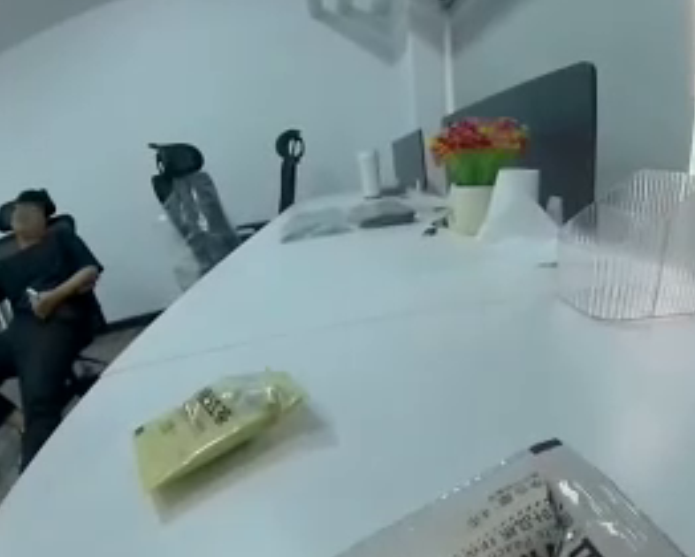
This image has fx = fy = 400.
What's the camera depth reading for the packet at <221, 420>? Spell it out.
Twenty centimetres
Checking: how far is the spot at pixel <64, 338> from my camera right now? Spell it out.
One hundred seventy-three centimetres
Ranking the spot at pixel <194, 550> and the spot at pixel <335, 83> by distance from the camera, which comes out farther?
The spot at pixel <335, 83>
Judging by depth only, is the spot at pixel <165, 415> nearer to the viewer than the spot at pixel <677, 510>? Yes or no?
No
Checking: how far is the spot at pixel <88, 184> from my camera right now? Spell it out.
Three hundred eleven centimetres
Report the depth value at the spot at pixel <685, 234>. Spell it out.
Twenty-five centimetres
Please determine how far apart the packet at <221, 420> and the spot at pixel <335, 83> are. Spell it out.
Three hundred twenty centimetres
